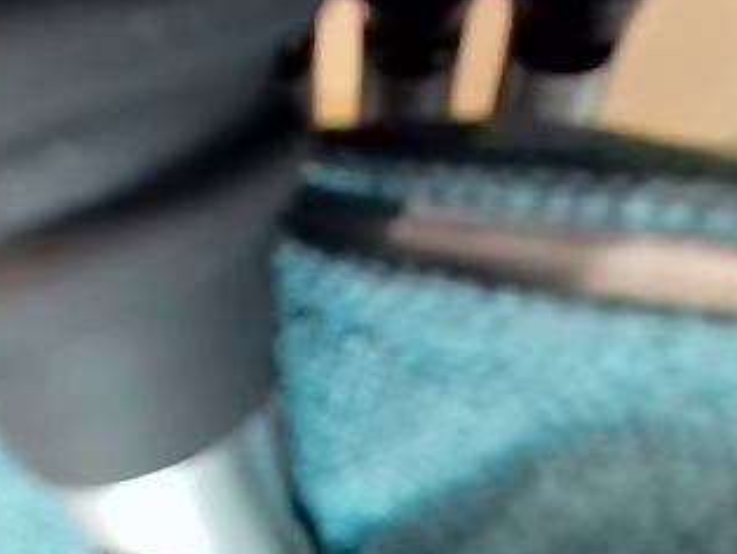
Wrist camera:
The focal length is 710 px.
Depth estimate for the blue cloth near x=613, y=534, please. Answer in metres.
0.07 metres
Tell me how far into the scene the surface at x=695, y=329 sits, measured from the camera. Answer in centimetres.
6 centimetres
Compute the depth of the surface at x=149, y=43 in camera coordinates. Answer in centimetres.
4 centimetres
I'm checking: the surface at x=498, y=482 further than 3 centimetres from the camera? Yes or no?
yes
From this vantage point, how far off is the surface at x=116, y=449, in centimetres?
5 centimetres
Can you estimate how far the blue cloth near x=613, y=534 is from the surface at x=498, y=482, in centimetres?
1 centimetre
